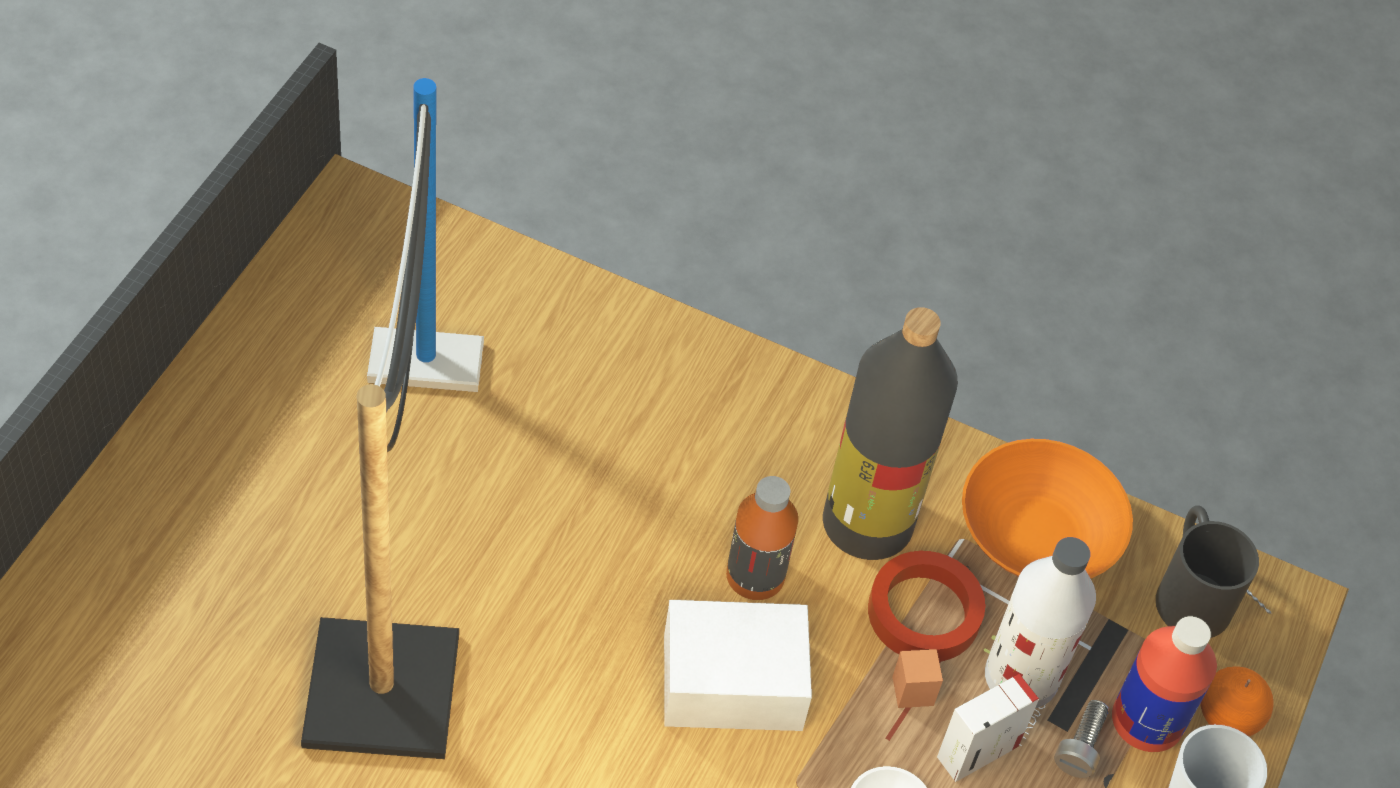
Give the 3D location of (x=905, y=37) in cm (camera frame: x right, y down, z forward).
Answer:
(32.8, -56.9, 375.9)

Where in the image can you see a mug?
(1207, 573)

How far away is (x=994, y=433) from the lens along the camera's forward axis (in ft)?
10.874

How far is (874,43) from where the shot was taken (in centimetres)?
374.4

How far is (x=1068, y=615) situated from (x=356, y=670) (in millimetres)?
624

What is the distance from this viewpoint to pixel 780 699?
6.743 ft

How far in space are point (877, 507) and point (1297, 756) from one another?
115.6 centimetres

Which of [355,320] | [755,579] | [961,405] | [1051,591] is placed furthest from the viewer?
[961,405]

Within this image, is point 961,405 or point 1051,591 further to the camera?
point 961,405

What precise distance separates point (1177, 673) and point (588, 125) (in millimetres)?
1785

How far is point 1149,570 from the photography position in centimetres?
223.9

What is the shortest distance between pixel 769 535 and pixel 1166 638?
14.05 inches

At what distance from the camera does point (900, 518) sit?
2.166 m

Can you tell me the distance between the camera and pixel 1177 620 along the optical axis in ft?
7.178

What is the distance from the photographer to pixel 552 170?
11.569ft

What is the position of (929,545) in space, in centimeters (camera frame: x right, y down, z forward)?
(21.7, 14.4, 223.3)

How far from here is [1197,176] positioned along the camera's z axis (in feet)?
11.939

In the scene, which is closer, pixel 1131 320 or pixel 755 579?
pixel 755 579
